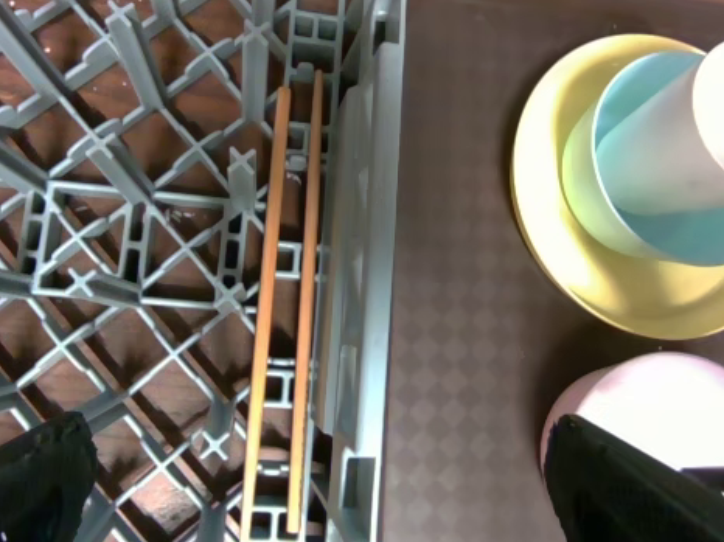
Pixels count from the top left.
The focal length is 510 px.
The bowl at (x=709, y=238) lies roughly 0.289m from the fingertips.
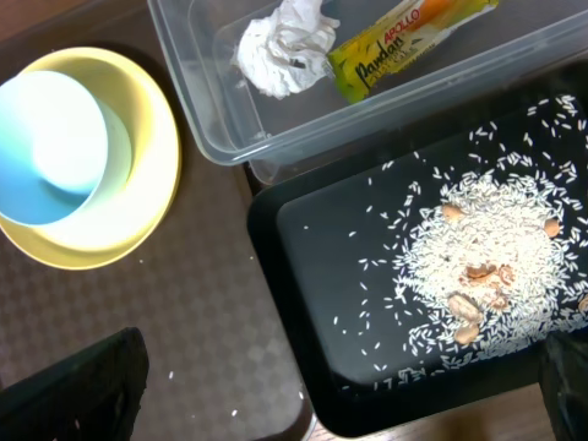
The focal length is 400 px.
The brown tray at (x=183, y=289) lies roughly 0.274m from the fingertips.
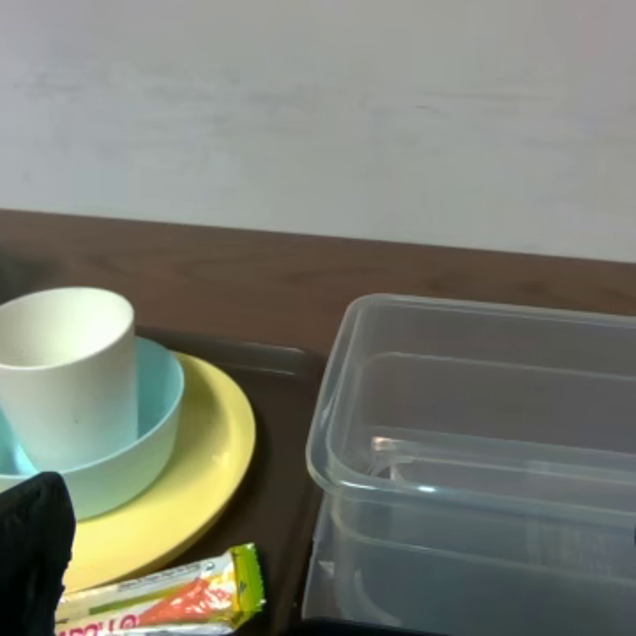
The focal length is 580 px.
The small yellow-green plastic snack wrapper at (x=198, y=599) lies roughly 0.179m from the fingertips.
